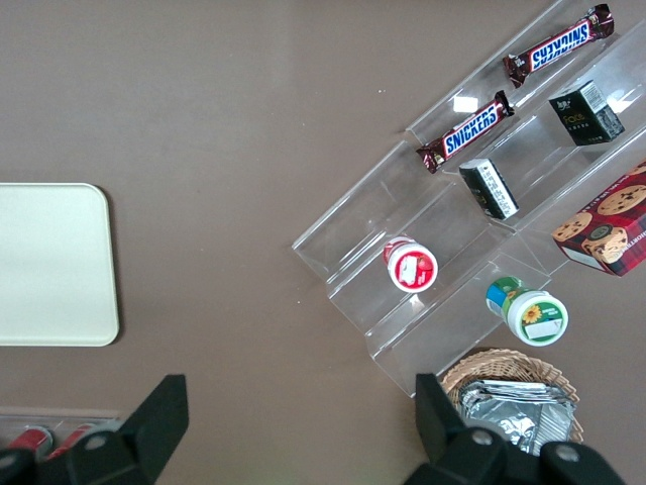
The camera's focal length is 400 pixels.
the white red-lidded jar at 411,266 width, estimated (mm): 48
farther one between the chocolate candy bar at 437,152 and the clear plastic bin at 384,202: clear plastic bin
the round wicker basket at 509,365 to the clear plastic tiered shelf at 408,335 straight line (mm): 196
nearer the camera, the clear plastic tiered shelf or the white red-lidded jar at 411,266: white red-lidded jar
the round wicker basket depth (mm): 611
